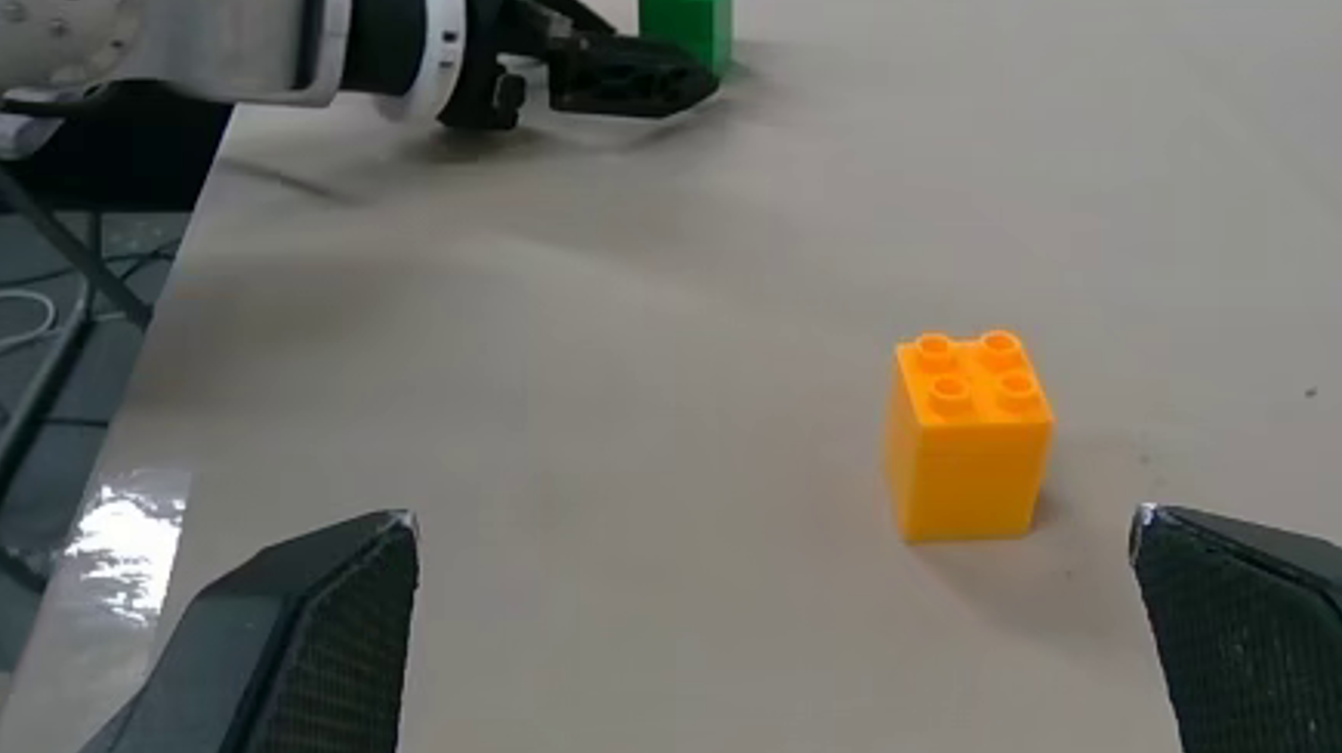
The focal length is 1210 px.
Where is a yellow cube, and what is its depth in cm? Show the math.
Location: (967, 408)
Edges: (965, 342), (974, 539)
Span in pixels = sqrt((974 - 965)**2 + (539 - 342)**2) = 197 px
Real span ~ 4.3 cm
Depth = focal length * real span / span in pixels = 1210 * 4.3 / 197 = 26.4 cm
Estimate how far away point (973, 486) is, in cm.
25.6
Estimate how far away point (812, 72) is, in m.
0.467
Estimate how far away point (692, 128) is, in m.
0.438
